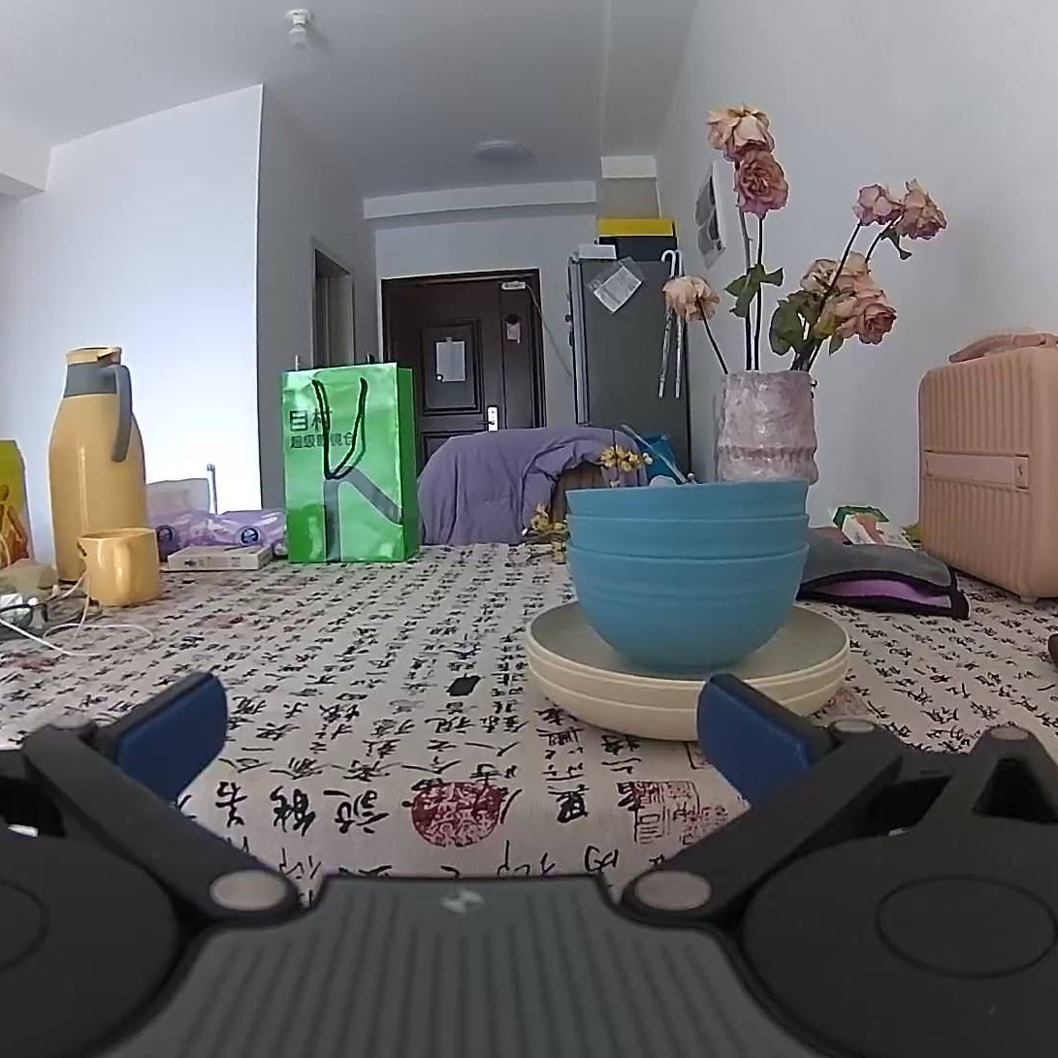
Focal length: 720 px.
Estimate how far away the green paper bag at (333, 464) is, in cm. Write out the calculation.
Real size ≈ 18.3 cm
Edge pixels: (284, 466), (415, 461)
Size in the image = √((415 - 284)² + (466 - 461)²) = 131 px
Distance from the camera = focal length × real size / size in the image = 720 × 18.3 / 131 = 100.6 cm
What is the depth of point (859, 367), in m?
1.31
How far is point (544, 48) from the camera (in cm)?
276.5
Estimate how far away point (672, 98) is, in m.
3.02
